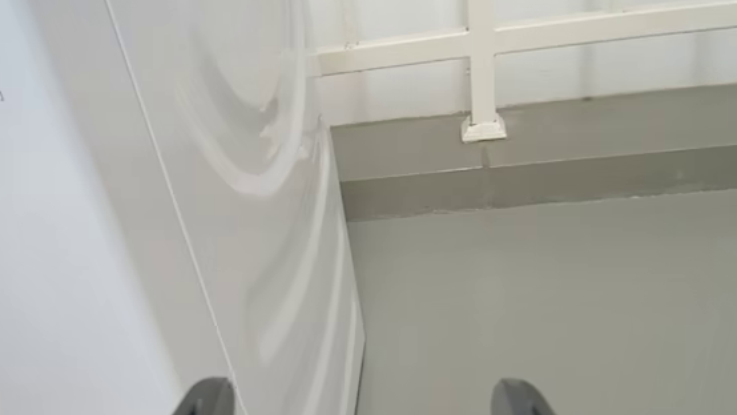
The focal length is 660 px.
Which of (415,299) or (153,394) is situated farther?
(415,299)

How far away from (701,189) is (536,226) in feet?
0.86

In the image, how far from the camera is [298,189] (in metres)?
0.54

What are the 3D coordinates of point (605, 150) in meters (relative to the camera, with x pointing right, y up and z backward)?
(0.376, 0.085, -1.096)

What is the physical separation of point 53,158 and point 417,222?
36.62 inches

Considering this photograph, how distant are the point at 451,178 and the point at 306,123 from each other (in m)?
0.56

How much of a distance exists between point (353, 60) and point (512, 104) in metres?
0.32

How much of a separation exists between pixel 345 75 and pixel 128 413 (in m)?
1.03

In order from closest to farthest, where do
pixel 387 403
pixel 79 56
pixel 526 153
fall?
pixel 79 56, pixel 387 403, pixel 526 153

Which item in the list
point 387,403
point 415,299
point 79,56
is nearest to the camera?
point 79,56

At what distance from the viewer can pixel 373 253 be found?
1063 mm

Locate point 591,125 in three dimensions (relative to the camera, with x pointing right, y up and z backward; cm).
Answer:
(38.2, 13.5, -119.3)

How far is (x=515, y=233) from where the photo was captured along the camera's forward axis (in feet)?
3.42

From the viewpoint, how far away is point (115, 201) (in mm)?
242

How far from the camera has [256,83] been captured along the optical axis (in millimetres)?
445

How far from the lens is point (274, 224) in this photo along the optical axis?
0.45 meters

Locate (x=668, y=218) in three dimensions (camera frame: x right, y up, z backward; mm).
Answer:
(447, -20, -1010)

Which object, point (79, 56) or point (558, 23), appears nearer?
point (79, 56)

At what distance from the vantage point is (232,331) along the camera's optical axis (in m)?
0.34

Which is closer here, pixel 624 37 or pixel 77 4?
pixel 77 4

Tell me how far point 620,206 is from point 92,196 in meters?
0.97

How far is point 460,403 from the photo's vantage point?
2.335 ft

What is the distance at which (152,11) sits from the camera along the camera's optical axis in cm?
29.3
